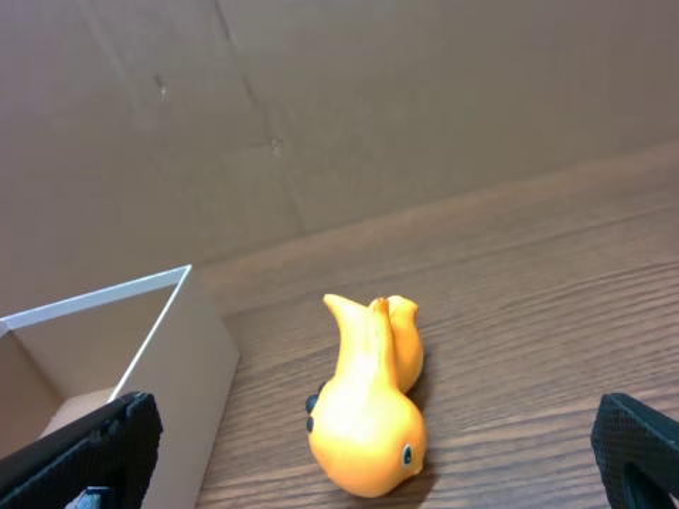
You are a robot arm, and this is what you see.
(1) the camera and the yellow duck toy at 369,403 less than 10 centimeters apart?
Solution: No
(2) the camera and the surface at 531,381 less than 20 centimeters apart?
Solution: No
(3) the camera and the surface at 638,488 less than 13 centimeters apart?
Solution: Yes
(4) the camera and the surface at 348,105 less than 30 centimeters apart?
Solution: No
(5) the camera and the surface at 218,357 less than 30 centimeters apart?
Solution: No
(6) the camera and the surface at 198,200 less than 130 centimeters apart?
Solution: Yes
